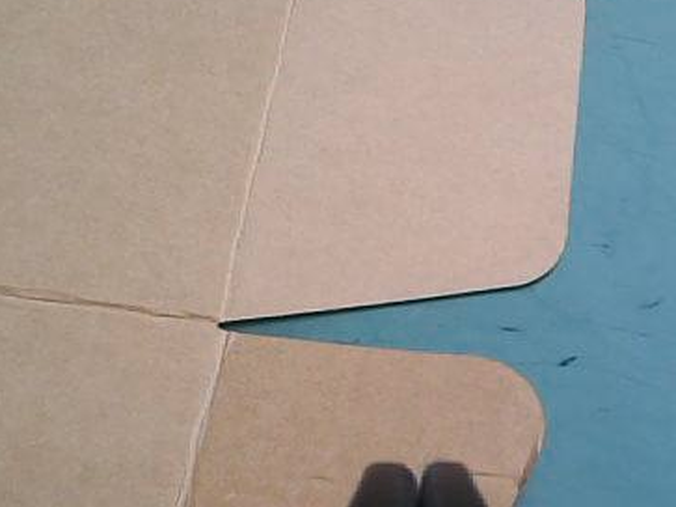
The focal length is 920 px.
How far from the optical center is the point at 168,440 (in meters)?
0.246

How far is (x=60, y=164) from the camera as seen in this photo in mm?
289

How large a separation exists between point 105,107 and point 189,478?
0.125m

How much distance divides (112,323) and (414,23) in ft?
0.472

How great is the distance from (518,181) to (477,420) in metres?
0.081

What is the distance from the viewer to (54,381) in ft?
0.834

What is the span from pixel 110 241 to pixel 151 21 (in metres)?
0.085

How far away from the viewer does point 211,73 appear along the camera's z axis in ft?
1.006

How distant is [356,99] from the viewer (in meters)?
0.302

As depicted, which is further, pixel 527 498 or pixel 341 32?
pixel 341 32

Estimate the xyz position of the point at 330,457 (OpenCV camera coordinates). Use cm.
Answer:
(-0.2, 5.4, 24.3)

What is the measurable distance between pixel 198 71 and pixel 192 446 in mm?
126

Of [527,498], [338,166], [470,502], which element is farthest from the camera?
[338,166]

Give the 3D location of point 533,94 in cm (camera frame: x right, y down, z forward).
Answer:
(6.5, -5.3, 30.4)

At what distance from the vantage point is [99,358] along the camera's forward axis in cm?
25.7

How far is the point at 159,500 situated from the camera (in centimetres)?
23.8

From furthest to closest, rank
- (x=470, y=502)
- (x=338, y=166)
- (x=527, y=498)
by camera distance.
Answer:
1. (x=338, y=166)
2. (x=527, y=498)
3. (x=470, y=502)

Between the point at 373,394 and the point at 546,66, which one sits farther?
the point at 546,66

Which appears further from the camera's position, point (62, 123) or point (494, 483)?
point (62, 123)

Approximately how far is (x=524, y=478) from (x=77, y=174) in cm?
16.0

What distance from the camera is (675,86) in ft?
1.004

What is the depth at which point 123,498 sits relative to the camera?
0.238 meters

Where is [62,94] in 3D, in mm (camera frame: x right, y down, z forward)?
(-87, -50, 302)
